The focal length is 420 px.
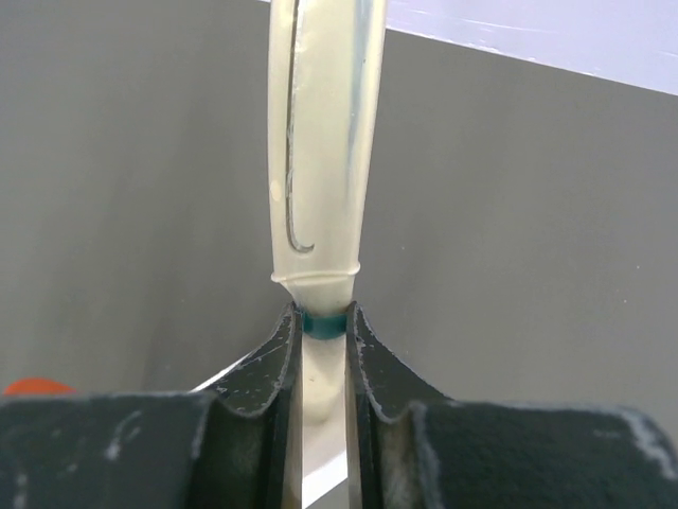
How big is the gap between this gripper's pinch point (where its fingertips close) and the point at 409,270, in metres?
0.140

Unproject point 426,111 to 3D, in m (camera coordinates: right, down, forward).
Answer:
(0.063, -0.105, 0.299)

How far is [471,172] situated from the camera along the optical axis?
29.5cm

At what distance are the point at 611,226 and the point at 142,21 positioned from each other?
14.41 inches

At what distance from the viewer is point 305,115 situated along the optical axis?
10.3 cm

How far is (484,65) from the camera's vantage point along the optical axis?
31.1 cm

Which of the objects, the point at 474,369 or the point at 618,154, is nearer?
the point at 474,369

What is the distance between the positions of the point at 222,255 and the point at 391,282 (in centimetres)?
11.1

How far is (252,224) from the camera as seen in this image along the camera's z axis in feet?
0.893

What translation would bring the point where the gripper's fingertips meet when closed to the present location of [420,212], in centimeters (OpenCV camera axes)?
(6.0, -5.1, 13.7)

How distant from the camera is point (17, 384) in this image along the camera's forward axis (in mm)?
240

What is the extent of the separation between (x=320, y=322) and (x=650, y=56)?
0.327 meters

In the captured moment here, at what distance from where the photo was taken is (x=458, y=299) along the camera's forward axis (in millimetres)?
279

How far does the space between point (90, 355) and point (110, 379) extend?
0.019 m

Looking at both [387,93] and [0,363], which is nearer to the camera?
[0,363]

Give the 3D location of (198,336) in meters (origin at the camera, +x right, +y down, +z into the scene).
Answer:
(-0.087, 0.049, 0.257)

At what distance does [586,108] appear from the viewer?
0.315 meters

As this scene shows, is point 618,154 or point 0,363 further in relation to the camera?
point 618,154

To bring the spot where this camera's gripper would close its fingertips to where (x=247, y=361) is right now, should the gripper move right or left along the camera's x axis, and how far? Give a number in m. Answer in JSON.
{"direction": "left", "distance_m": 0.017}

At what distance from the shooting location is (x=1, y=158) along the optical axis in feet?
0.857

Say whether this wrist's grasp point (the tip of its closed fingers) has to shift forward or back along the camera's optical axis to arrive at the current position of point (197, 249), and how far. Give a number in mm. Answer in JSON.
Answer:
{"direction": "forward", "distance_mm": 117}

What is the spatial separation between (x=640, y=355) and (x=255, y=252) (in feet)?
0.903

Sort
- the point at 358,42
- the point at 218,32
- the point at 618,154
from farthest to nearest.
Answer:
the point at 618,154 > the point at 218,32 > the point at 358,42

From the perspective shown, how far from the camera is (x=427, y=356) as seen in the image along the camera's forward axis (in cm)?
27.1

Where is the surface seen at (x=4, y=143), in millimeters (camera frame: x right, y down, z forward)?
(-214, -73, 263)

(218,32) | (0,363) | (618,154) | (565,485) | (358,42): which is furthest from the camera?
(618,154)

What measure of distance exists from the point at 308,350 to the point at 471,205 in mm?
196
